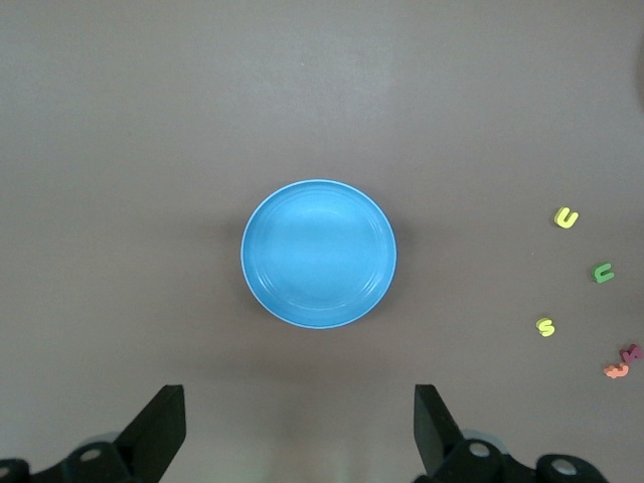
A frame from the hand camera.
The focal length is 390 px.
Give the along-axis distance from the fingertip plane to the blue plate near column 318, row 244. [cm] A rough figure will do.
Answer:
35
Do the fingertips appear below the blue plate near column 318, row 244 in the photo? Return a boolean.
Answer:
True
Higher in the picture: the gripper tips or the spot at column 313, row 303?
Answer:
The spot at column 313, row 303
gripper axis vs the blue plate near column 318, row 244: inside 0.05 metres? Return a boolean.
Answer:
True
